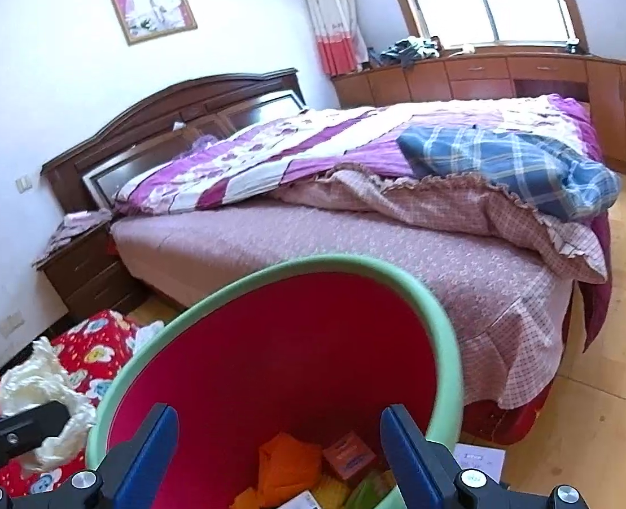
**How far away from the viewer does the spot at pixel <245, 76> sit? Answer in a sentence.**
From the lens, the spot at pixel <245, 76> is about 94.7 in away.

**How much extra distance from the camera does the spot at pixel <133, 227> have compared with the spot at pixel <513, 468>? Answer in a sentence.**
The spot at pixel <133, 227> sits deeper in the scene than the spot at pixel <513, 468>, by 34.6 in.

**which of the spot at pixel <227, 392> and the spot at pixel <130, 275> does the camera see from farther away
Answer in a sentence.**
Between the spot at pixel <227, 392> and the spot at pixel <130, 275>, the greater distance from the camera belongs to the spot at pixel <130, 275>.

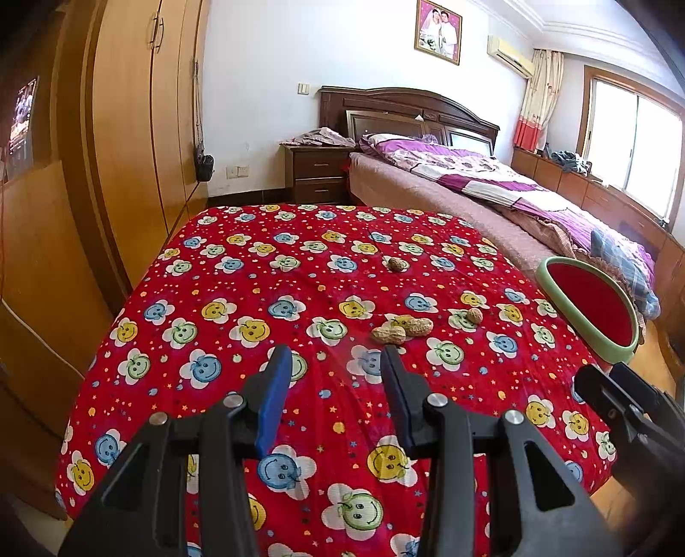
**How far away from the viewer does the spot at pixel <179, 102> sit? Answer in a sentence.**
From the lens, the spot at pixel <179, 102> is about 32.6 in away.

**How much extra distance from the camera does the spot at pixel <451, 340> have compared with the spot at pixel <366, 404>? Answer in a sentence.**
The spot at pixel <451, 340> sits deeper in the scene than the spot at pixel <366, 404>, by 2.1 in.

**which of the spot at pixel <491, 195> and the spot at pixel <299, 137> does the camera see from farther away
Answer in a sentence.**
Between the spot at pixel <491, 195> and the spot at pixel <299, 137>, the greater distance from the camera belongs to the spot at pixel <299, 137>.

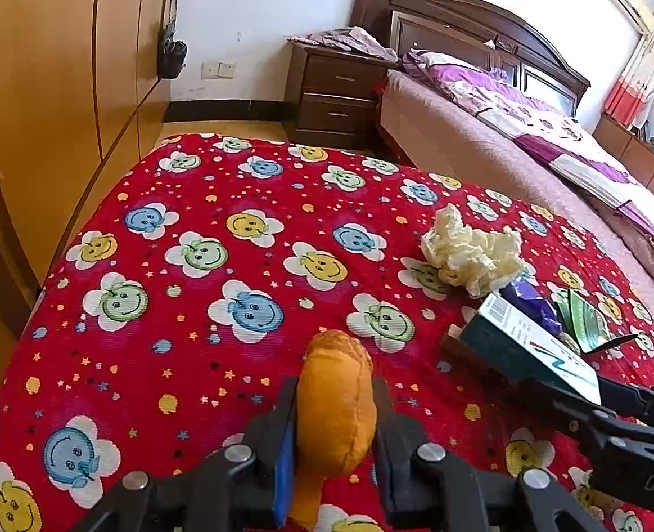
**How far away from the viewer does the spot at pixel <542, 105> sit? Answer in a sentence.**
From the lens, the spot at pixel <542, 105> is about 66.3 in away.

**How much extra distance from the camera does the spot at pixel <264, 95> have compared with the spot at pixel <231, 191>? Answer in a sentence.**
The spot at pixel <264, 95> sits deeper in the scene than the spot at pixel <231, 191>, by 57.5 in.

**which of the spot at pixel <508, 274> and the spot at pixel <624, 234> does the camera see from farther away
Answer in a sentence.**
Between the spot at pixel <508, 274> and the spot at pixel <624, 234>, the greater distance from the camera belongs to the spot at pixel <624, 234>.

